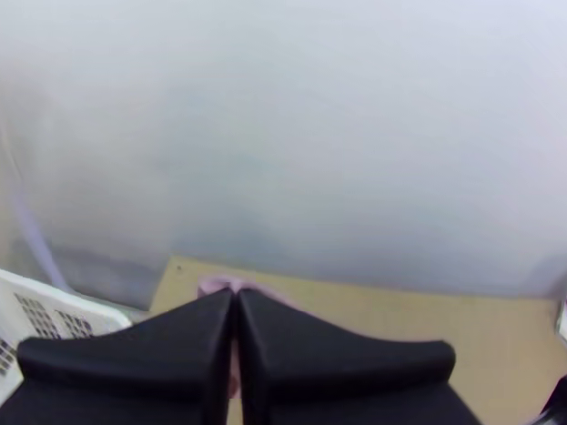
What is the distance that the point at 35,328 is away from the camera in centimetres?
51.2

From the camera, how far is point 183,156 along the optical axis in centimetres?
47.3

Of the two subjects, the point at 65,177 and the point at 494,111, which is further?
the point at 65,177

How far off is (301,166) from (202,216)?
20.6cm

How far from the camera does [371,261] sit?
62.5cm

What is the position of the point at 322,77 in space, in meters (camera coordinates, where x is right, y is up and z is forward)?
(0.056, 0.176, 0.386)

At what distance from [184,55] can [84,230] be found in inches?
18.32

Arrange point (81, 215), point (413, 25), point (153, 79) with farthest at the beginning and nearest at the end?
point (81, 215), point (153, 79), point (413, 25)

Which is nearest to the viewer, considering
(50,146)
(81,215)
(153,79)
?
(153,79)

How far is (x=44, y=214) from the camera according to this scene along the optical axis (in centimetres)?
56.3

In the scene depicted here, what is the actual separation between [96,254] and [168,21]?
564mm

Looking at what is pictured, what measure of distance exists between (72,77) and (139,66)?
0.120m

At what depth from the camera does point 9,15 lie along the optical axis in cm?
27.0

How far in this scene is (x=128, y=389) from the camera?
0.110 ft

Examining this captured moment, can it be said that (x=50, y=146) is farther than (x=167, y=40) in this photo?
Yes

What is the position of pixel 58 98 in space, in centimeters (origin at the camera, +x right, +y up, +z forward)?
(-35.4, 18.8, 38.6)

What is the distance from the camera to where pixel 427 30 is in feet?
1.071

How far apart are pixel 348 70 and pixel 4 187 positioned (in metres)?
0.733

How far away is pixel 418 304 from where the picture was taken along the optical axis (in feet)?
1.779

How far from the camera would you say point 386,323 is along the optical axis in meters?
0.504

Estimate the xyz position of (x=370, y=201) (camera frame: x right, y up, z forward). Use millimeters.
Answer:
(151, 19, 527)

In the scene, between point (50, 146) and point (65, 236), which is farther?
point (65, 236)

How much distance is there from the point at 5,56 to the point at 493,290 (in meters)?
1.188
